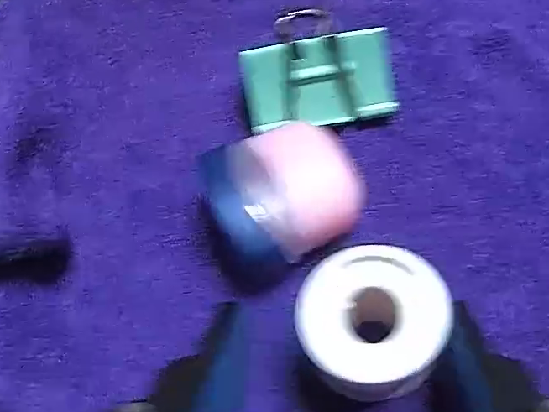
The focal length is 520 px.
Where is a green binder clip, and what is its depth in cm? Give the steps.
Location: (326, 77)
Edge pixels: (242, 77), (389, 55)
Apparent size = sqrt((389 - 242)^2 + (77 - 55)^2) = 149 px
Actual size ≈ 4.3 cm
Depth = focal length * actual size / apparent size = 520 * 4.3 / 149 = 15.0 cm
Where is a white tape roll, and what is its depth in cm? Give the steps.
Location: (363, 289)
Edge pixels: (295, 323), (452, 323)
Apparent size = 452 - 295 = 157 px
Actual size ≈ 3.1 cm
Depth = focal length * actual size / apparent size = 520 * 3.1 / 157 = 10.3 cm
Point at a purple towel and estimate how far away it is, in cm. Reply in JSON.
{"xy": [97, 77], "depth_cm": 16.2}
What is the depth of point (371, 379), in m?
0.093
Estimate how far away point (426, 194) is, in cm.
14.3
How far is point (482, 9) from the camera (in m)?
0.179
